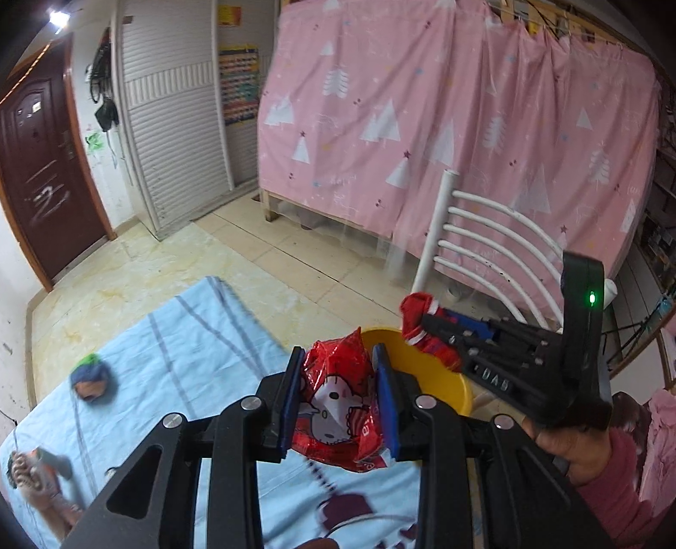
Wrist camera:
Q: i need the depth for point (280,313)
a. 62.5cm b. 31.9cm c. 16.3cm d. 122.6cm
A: d. 122.6cm
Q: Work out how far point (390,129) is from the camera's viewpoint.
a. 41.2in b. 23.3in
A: a. 41.2in
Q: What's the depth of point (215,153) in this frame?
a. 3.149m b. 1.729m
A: b. 1.729m
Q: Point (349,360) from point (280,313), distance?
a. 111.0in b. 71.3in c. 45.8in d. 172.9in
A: c. 45.8in
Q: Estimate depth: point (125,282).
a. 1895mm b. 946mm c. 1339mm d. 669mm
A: c. 1339mm
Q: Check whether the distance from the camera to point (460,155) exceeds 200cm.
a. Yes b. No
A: b. No
